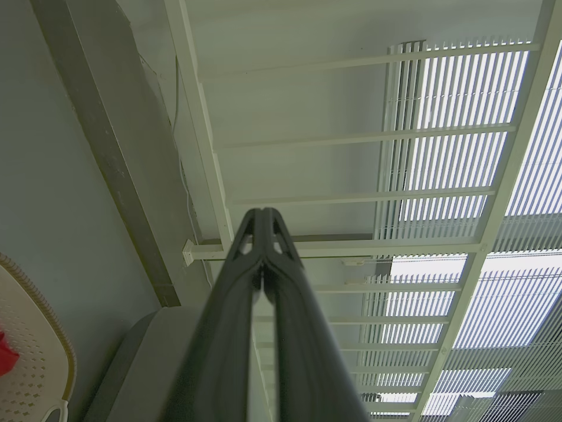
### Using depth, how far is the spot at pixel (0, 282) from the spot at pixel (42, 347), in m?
0.128

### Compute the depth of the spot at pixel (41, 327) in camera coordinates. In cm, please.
37.3

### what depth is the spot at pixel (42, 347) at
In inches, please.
15.2

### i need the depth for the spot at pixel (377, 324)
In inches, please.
49.9

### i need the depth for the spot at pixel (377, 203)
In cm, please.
101.9

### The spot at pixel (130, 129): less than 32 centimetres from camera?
nope

